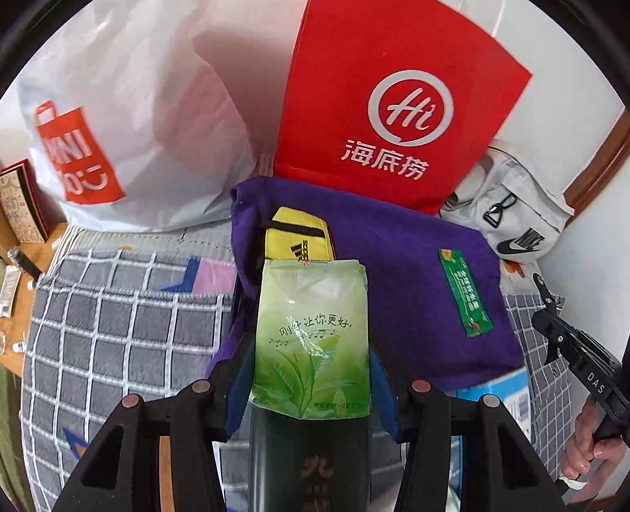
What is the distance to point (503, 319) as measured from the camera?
254 millimetres

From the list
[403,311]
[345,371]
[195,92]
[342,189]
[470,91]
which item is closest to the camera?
[345,371]

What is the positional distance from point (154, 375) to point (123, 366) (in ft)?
0.11

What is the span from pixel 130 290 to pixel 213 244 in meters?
0.10

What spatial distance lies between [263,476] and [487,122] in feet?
1.15

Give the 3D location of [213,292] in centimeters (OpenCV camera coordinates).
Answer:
(-9.3, 3.2, 21.2)

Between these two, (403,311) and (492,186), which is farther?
(492,186)

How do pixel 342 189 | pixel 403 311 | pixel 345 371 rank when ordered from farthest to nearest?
pixel 342 189 → pixel 403 311 → pixel 345 371

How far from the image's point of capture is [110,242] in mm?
200

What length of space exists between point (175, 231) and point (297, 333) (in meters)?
0.20

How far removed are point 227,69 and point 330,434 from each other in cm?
37.2

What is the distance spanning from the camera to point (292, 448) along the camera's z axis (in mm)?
112

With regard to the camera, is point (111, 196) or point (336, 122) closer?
point (111, 196)

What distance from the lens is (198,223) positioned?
0.23m

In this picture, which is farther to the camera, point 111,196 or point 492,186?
point 492,186

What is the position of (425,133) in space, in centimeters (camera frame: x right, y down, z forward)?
(10.9, -12.3, 20.9)

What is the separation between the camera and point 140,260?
203 millimetres

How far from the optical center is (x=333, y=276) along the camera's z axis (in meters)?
0.11

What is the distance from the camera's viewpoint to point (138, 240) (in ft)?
0.70

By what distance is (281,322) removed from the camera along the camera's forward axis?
0.10m

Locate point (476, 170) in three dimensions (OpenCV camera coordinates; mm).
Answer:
(228, -126, 286)

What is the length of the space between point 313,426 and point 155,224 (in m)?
0.22

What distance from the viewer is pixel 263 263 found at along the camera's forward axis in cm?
19.9
